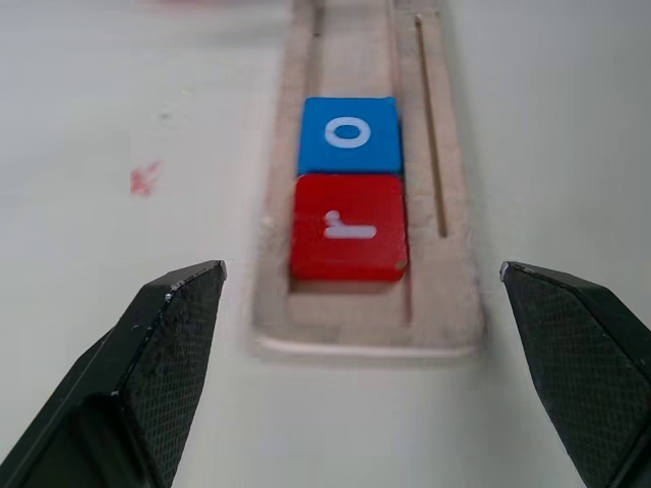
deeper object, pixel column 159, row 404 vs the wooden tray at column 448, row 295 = wooden tray at column 448, row 295
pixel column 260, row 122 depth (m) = 0.14
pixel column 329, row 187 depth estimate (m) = 0.12
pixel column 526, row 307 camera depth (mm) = 89
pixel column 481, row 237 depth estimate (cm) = 11
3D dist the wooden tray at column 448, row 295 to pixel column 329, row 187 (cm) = 5
